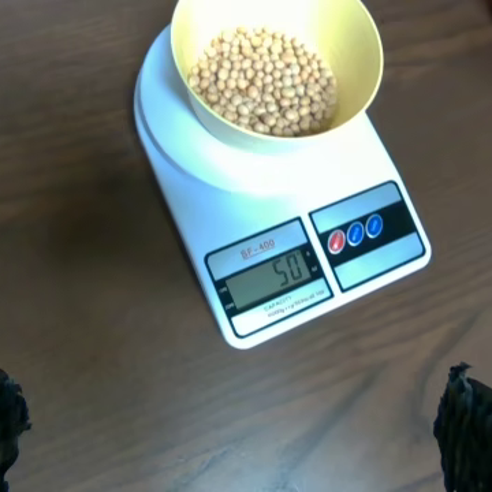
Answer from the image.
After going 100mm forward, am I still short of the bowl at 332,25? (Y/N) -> Y
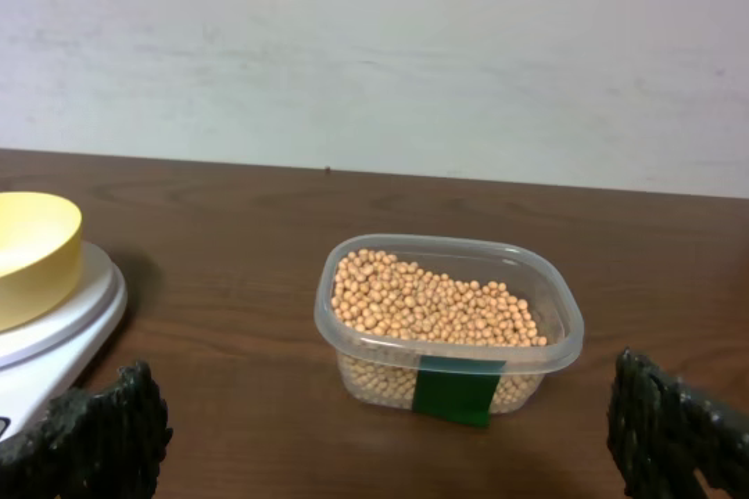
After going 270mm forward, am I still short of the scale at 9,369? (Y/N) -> N
